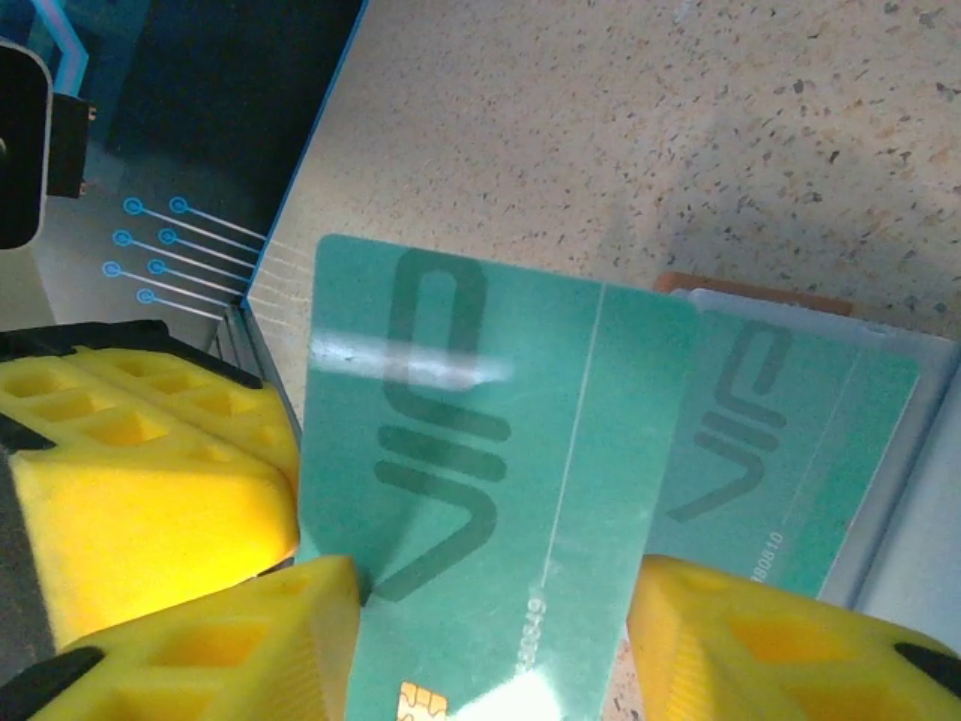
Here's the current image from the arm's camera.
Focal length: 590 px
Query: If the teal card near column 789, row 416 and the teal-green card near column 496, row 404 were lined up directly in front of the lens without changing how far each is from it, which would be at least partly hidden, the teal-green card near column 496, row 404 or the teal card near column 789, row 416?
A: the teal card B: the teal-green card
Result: A
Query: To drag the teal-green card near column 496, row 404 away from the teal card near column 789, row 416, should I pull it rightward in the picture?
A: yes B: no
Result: B
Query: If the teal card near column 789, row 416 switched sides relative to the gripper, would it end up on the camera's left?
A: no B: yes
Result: B
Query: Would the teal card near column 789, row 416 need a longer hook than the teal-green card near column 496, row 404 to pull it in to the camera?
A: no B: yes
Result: B
